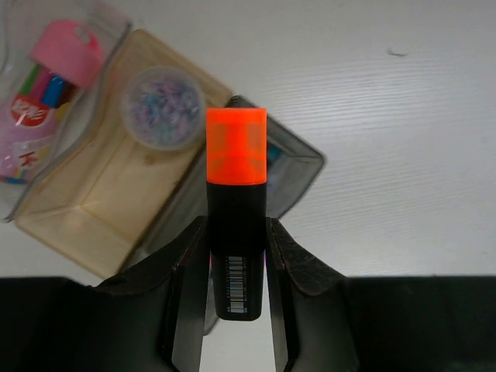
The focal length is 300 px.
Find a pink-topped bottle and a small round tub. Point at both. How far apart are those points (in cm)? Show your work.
Pink-topped bottle: at (46, 86), depth ≈ 21.9 cm
Small round tub: at (164, 108), depth ≈ 21.4 cm
Difference across the image ≈ 9.0 cm
Depth difference = 21.9 - 21.4 = 0.5 cm
Distance = √(difference across the image² + depth difference²) = √(9.0² + 0.5²) = 9.0 cm
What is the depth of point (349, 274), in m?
0.289
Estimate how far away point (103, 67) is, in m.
0.242
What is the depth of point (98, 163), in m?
0.263
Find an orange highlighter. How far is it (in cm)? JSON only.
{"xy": [236, 194], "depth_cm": 12.7}
